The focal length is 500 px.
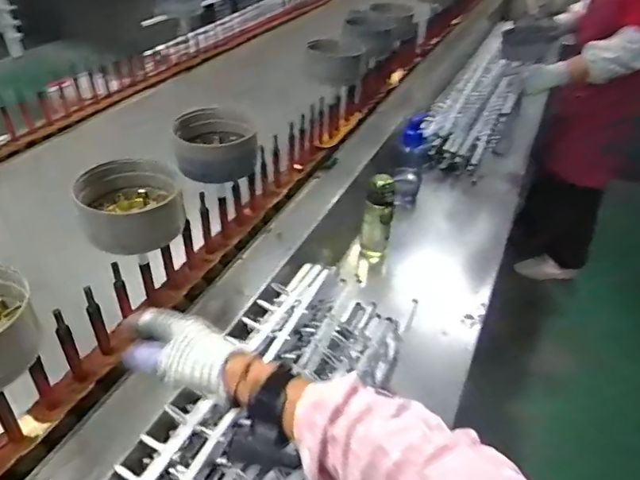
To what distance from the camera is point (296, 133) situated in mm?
1134

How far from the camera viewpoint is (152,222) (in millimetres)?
679

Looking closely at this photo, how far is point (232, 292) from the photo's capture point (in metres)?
0.915

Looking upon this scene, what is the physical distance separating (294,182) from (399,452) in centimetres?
80.5

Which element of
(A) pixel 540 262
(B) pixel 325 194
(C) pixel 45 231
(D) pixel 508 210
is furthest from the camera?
(A) pixel 540 262

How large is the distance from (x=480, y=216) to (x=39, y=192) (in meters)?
1.332

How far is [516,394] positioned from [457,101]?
3.828 ft

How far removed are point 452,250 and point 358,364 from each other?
1.068m

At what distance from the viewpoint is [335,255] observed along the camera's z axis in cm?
123.6

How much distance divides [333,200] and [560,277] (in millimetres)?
1680

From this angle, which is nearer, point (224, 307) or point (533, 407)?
point (224, 307)

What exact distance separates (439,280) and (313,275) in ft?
3.623

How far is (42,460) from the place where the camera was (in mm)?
640

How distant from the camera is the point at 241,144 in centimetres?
84.2

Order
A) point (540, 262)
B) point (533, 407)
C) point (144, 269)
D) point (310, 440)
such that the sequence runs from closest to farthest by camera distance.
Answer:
1. point (310, 440)
2. point (144, 269)
3. point (533, 407)
4. point (540, 262)

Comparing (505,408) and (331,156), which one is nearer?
(331,156)

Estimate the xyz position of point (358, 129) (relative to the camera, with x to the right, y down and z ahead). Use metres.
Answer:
(0.106, -0.302, 1.381)

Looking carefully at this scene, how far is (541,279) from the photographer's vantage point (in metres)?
2.399

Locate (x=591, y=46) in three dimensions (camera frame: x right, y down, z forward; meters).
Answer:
(0.860, -0.612, 1.590)

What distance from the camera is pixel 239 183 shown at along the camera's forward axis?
95.0 cm

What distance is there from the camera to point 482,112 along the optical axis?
1807 millimetres

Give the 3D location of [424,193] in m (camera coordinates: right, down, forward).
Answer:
(0.353, -0.157, 1.701)

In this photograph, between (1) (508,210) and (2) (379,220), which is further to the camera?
(1) (508,210)
